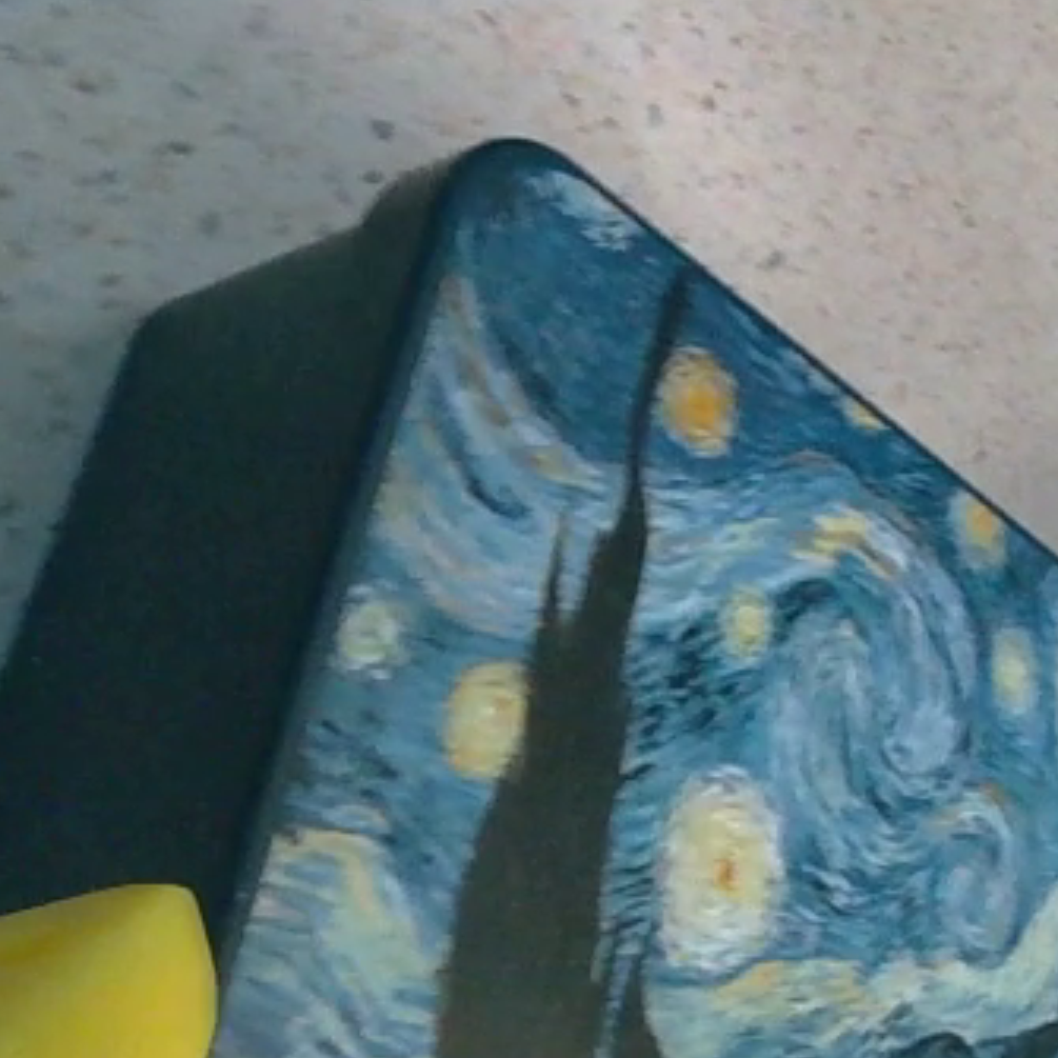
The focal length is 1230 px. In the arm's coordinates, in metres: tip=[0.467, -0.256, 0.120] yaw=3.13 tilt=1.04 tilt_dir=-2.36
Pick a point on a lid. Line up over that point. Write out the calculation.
Lid: pixel (721, 699)
Going straight down, the gripper lands at: (442, 913)
Gap right in the picture ≈ 0.039 m
Gap up in the picture ≈ 0.020 m
Picture right, in the arm's axes = (cos(yaw), sin(yaw)) = (cos(3.13), sin(3.13)) = (-1.000, 0.012)
Picture up, in the arm's axes = (-sin(yaw), cos(yaw)) = (-0.012, -1.000)
Move = gap right × picture right + gap up × picture up = 0.039 × (-1.000, 0.012) + 0.020 × (-0.012, -1.000) = (-0.039, -0.020) m
Target = tip + move = (0.467, -0.256) + (-0.039, -0.020) = (0.428, -0.276) m
Distance to move = √((-0.039)² + (-0.020)²) = 0.044 m
Lined up before moving (within 0.02 m)? 0.044 ≥ 0.02, so no
